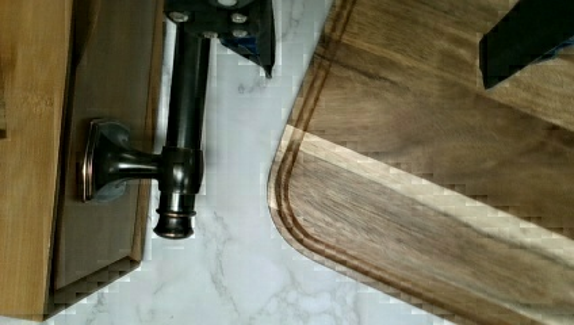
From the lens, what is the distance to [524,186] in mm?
308

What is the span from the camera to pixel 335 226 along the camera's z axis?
0.318m

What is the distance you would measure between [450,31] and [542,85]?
78 millimetres

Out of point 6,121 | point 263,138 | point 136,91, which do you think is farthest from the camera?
point 263,138

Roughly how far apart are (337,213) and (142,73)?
0.582ft

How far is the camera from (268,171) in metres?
0.335

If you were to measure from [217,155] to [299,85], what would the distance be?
0.086m

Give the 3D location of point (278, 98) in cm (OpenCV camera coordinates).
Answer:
(-1.2, -4.8, 33.3)

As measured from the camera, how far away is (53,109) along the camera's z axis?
213 millimetres

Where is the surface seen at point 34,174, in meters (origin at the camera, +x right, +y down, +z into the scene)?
(-0.132, 0.008, 0.214)

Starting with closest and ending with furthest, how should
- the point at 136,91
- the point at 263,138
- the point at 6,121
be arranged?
1. the point at 6,121
2. the point at 136,91
3. the point at 263,138

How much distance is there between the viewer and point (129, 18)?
27.5cm

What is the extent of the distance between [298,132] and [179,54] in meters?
0.106

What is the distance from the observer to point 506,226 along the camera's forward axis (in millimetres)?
309

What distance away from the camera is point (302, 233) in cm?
32.0

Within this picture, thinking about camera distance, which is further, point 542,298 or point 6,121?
point 542,298

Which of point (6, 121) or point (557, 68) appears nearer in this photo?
point (6, 121)

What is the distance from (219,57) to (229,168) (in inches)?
3.53

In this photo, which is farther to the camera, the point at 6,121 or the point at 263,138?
the point at 263,138

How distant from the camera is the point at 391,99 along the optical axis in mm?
313

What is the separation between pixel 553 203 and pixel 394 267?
12.4 cm

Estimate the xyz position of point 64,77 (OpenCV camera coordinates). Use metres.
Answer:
(-0.116, -0.041, 0.213)

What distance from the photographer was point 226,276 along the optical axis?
13.33 inches
